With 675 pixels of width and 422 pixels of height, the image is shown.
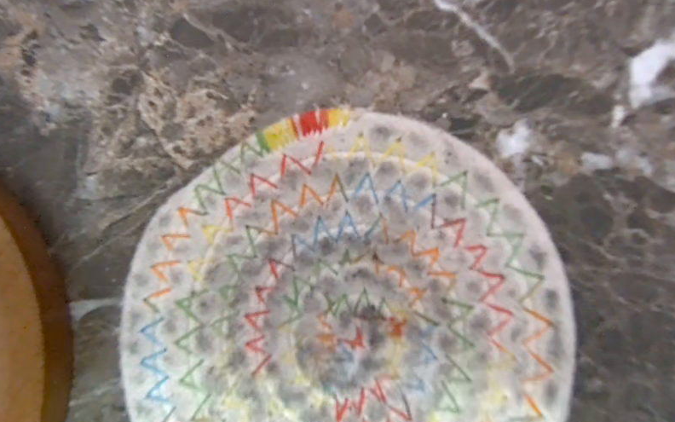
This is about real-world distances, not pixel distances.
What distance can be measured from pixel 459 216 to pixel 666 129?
54 mm

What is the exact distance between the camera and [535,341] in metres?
0.13

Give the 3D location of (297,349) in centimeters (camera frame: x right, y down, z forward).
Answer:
(-0.9, 3.0, 14.0)

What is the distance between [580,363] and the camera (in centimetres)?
13.9

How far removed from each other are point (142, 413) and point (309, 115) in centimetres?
7.8

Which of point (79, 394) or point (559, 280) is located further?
point (79, 394)

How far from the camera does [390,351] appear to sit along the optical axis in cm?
13.7

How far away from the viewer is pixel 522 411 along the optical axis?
133 mm

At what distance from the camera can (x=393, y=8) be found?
0.469ft

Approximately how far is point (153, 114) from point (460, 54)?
0.263 ft

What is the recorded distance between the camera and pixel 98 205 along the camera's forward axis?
151 mm

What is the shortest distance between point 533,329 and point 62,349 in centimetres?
11.3

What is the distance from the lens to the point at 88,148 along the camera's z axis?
0.495 ft

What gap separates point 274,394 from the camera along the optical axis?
0.14 meters

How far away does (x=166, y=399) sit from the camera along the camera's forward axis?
5.61 inches

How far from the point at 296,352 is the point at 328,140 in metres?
0.05

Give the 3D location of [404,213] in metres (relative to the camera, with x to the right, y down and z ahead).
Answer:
(0.016, 0.000, 0.137)

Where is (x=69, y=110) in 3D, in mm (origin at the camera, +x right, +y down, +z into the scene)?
(-71, -25, 151)
